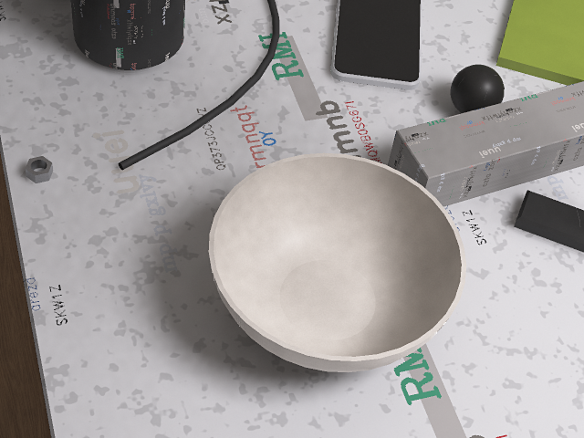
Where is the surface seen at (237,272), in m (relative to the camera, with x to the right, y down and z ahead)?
(-0.034, 0.034, 0.674)

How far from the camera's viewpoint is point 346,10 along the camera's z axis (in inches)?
33.87

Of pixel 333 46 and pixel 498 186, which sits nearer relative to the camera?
pixel 498 186

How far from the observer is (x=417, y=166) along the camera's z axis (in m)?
0.72

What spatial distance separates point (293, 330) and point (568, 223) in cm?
21.2

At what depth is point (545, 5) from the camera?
887 mm

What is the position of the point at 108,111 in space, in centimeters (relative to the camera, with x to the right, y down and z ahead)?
(-13.3, -7.8, 77.7)

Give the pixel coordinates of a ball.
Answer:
[476,88]

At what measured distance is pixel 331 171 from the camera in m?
0.70

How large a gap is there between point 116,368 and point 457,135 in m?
0.28

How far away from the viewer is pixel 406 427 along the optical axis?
2.097ft

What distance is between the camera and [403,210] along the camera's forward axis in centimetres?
69.8

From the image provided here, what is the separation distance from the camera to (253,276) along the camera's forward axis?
684mm

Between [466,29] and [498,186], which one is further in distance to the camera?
[466,29]

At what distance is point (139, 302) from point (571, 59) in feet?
1.32

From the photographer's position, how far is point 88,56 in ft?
2.62

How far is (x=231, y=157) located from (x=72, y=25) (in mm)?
180

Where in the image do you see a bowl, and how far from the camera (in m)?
(336, 261), 0.707 m

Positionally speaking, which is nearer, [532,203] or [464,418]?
[464,418]
